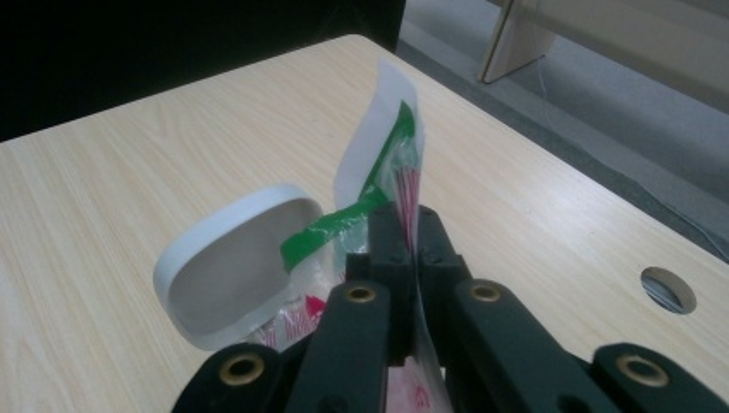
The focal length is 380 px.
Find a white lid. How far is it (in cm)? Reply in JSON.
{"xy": [220, 279], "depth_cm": 15.4}
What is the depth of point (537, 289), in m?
0.337
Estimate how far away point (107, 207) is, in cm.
34.9
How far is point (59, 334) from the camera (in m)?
0.273
